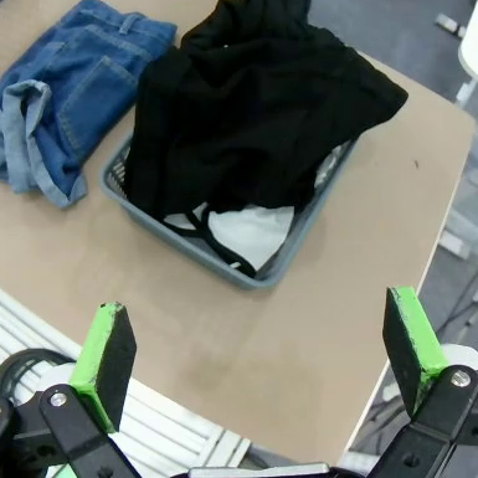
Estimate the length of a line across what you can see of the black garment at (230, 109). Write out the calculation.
Physical size ≈ 22.8 cm
Edges: (170, 50), (313, 190)
Apparent size = √((313 - 170)² + (190 - 50)²) = 200 px
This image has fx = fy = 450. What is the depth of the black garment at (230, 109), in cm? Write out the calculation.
Depth = focal length · physical size / apparent size = 450 · 22.8 / 200 = 51.3 cm
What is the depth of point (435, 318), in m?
1.544
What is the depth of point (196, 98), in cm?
46.4
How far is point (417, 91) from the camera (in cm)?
71.2
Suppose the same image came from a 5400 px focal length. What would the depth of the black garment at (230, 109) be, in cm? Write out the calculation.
Depth = focal length · physical size / apparent size = 5400 · 22.8 / 200 = 615.6 cm
